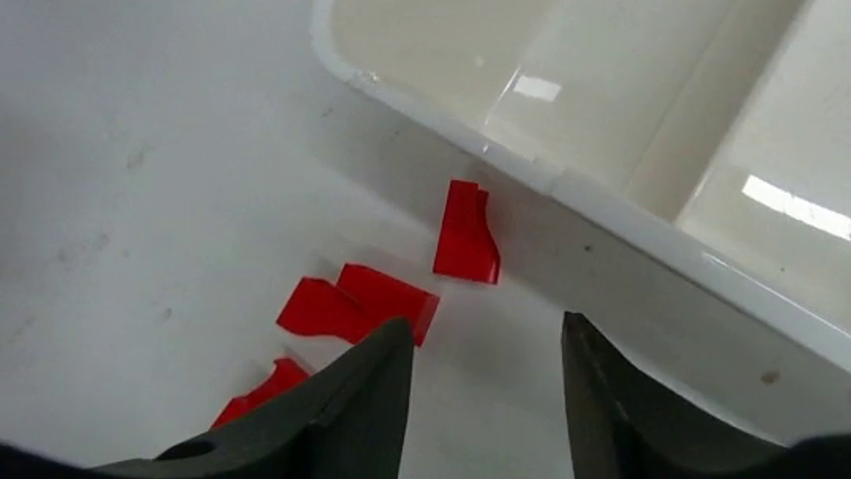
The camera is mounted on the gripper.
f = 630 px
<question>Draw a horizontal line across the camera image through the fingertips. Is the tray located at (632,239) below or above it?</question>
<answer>Above.</answer>
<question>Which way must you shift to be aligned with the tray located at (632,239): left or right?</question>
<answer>Right.</answer>
